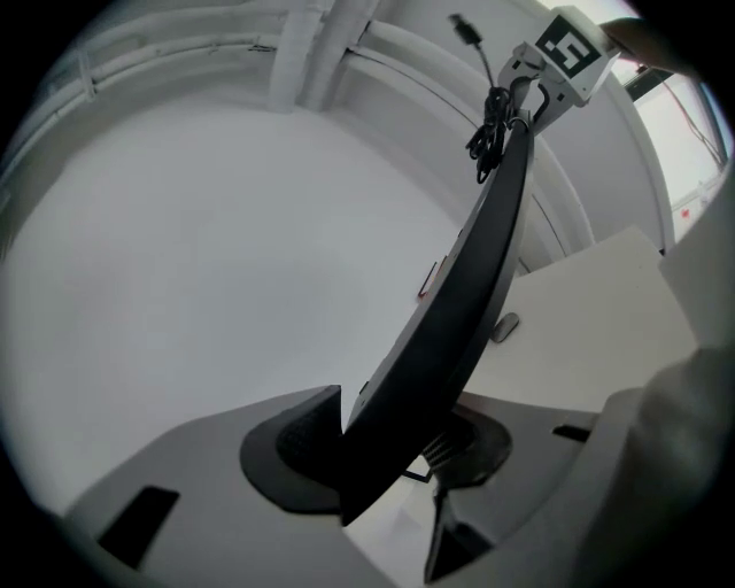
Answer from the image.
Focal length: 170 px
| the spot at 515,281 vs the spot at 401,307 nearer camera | spot at 401,307 |
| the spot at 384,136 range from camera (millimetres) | 773 |
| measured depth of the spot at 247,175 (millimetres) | 361 |
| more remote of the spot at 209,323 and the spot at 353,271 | spot at 353,271 |
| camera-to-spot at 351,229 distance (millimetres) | 453 |
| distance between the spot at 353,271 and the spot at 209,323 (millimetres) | 321 |
